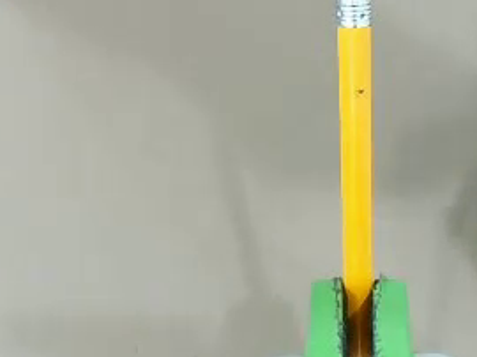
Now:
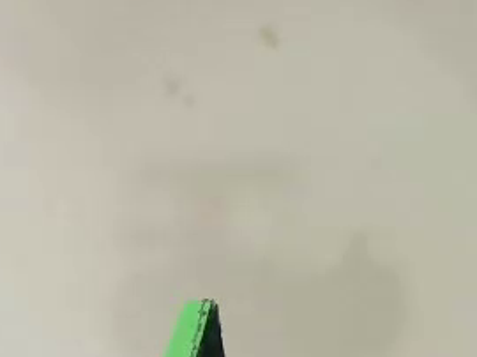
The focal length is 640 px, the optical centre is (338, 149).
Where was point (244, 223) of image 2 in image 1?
out of view
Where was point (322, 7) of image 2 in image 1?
out of view
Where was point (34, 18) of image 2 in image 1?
out of view
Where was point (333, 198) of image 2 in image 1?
out of view
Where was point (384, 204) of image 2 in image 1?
out of view
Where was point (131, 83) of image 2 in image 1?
out of view
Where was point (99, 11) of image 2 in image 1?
out of view
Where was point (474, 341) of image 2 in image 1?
out of view
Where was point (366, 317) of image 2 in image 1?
out of view
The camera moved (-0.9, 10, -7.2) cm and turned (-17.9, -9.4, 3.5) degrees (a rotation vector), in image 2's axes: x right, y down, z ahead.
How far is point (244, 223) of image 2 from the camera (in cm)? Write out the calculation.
Match in image 1: out of view, so can't triangulate
Depth by eye ≈ 33.0 cm
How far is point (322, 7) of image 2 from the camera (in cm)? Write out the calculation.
Match in image 1: out of view, so can't triangulate
Depth by eye ≈ 32.8 cm
